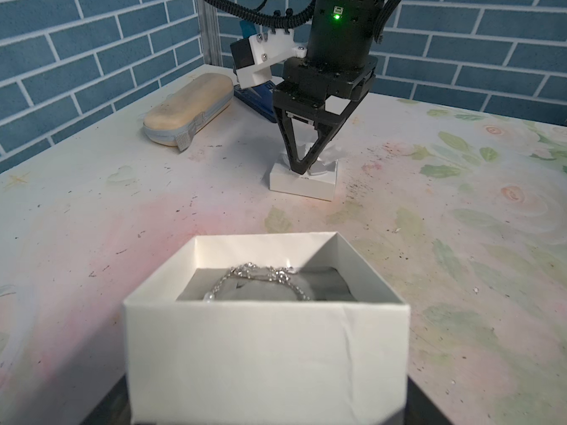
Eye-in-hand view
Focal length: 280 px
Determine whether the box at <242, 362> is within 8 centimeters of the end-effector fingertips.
Yes

